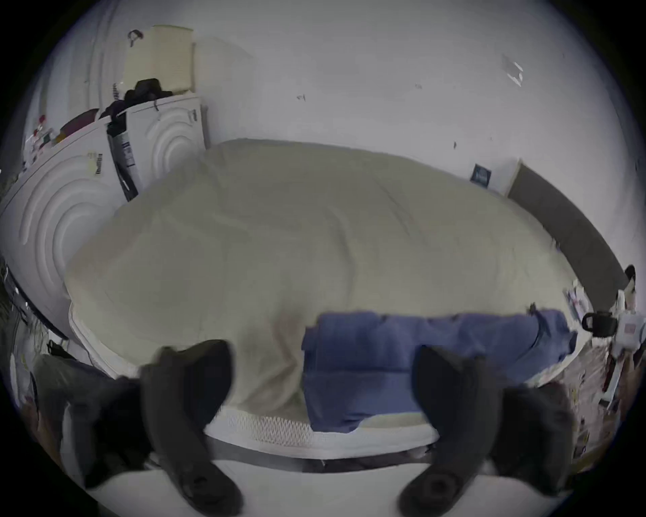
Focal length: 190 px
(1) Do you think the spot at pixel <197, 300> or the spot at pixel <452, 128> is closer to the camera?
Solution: The spot at pixel <197, 300>.
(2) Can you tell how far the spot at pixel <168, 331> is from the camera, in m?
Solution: Around 0.196 m.
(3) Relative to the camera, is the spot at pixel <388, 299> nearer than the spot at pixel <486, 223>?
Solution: Yep.
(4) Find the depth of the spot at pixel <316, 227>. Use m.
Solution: Around 0.365 m.
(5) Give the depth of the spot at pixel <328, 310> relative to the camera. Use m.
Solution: Around 0.252 m.
